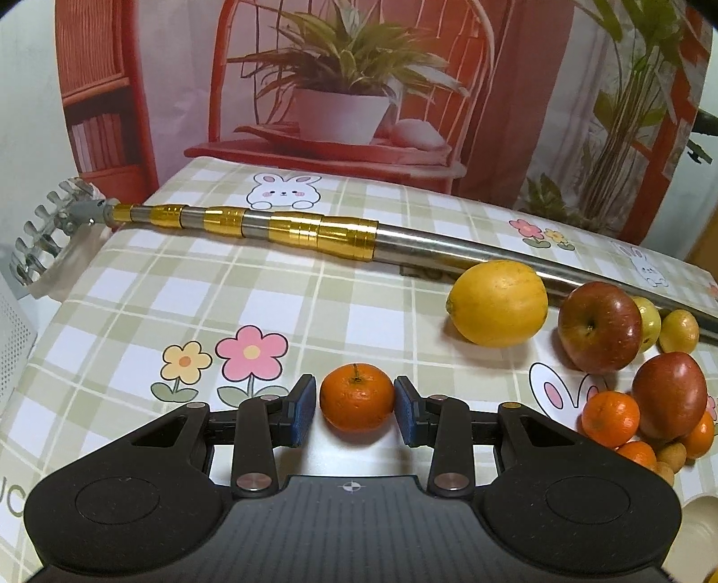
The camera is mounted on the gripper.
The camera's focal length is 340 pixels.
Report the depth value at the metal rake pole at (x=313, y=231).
0.236 m
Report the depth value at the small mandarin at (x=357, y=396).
0.135 m
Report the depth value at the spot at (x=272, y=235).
0.241 m
